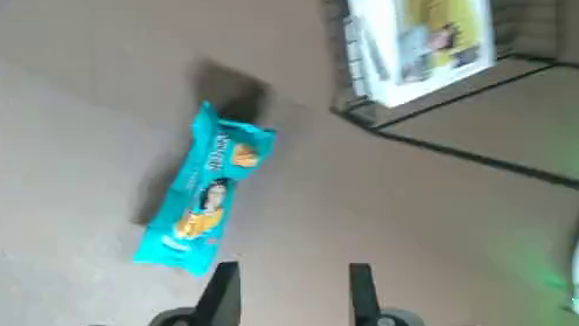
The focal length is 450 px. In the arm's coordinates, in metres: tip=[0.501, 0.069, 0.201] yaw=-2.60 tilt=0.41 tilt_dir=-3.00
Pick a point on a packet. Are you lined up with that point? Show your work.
Packet: pixel (204, 192)
Where the gripper would land: (223, 154)
Gap right in the picture ≈ -0.013 m
Gap up in the picture ≈ -0.024 m
Picture right, in the arm's axes = (cos(yaw), sin(yaw)) = (cos(-2.60), sin(-2.60)) = (-0.857, -0.516)
Picture up, in the arm's axes = (-sin(yaw), cos(yaw)) = (0.516, -0.857)
Move = gap right × picture right + gap up × picture up = -0.013 × (-0.857, -0.516) + (-0.024) × (0.516, -0.857) = (-0.001, 0.027) m
New position = tip + move = (0.501, 0.069) + (-0.001, 0.027) = (0.500, 0.096) m
Distance to move = √((-0.001)² + 0.027²) = 0.027 m
Lined up (within 0.02 m)? 0.027 ≥ 0.02, so no
